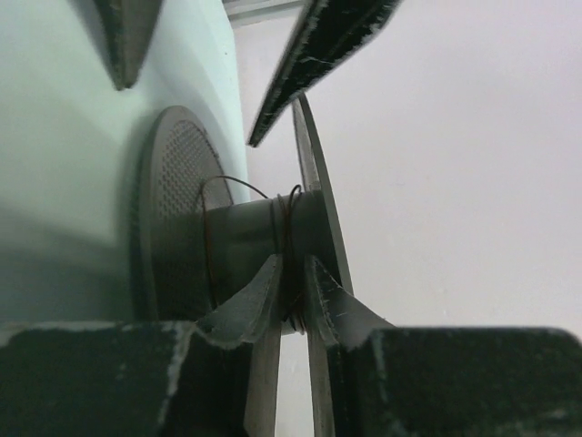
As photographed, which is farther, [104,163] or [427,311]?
[427,311]

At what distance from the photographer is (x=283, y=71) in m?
0.13

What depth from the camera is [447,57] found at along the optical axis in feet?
1.38

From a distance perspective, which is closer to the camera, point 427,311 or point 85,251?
point 85,251

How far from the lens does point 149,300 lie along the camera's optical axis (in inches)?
5.49

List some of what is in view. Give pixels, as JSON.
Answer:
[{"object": "wire", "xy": [289, 223]}]

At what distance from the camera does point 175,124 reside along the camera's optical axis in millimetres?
193

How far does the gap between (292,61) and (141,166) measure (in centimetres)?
8.1

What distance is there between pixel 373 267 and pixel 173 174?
0.810 ft

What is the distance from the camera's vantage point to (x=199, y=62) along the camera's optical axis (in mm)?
274

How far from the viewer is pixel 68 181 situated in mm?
109

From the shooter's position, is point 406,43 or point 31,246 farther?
point 406,43

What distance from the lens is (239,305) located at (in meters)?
0.09

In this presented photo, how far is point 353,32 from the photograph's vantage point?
11.5cm

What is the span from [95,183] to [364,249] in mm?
291

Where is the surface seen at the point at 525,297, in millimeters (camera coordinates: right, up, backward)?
(225, -75, -344)

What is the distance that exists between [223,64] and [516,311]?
38.0 cm

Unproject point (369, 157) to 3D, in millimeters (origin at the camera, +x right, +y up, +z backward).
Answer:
(83, 70, -397)
